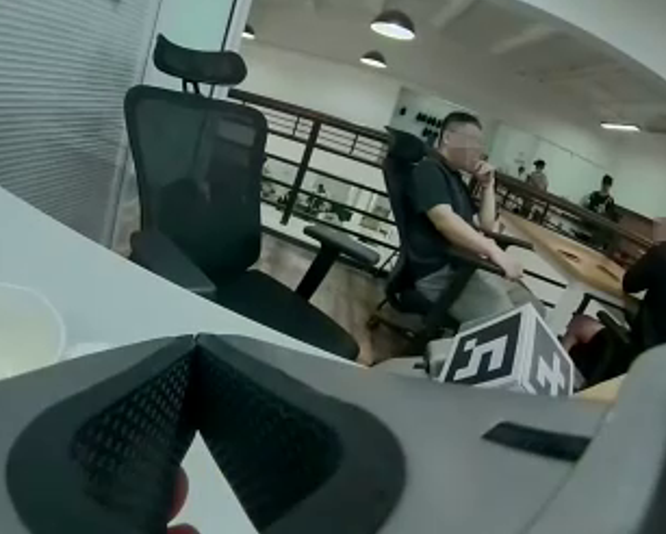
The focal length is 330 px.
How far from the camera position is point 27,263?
0.28 metres

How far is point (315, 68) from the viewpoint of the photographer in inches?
153.38

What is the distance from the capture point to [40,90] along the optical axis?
0.59 metres

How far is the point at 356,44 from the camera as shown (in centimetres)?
382.0

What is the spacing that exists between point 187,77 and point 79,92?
39.7 cm

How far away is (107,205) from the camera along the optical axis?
1237mm

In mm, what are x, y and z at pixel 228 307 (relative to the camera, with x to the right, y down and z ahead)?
(-279, 120, 904)

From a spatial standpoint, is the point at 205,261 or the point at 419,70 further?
the point at 419,70

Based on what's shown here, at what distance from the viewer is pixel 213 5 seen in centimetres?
140.3

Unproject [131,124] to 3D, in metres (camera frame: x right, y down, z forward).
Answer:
(-0.525, -0.368, 0.698)

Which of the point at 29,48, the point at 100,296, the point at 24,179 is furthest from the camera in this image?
the point at 24,179

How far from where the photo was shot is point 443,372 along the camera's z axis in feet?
0.79

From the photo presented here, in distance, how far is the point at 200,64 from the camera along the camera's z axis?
2.918ft

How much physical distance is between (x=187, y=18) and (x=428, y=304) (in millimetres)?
1810

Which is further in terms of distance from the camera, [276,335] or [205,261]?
[205,261]

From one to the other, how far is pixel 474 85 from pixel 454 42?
634mm

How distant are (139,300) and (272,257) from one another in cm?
209.3

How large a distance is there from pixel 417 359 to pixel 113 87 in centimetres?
130.0

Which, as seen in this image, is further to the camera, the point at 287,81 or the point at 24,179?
the point at 287,81

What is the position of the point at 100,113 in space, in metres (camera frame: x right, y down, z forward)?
(-0.844, -0.549, 0.911)

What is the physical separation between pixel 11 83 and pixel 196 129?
0.58 meters

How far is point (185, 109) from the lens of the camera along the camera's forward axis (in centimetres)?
84.2

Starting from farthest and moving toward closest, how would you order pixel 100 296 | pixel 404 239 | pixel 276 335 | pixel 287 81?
pixel 287 81, pixel 404 239, pixel 276 335, pixel 100 296
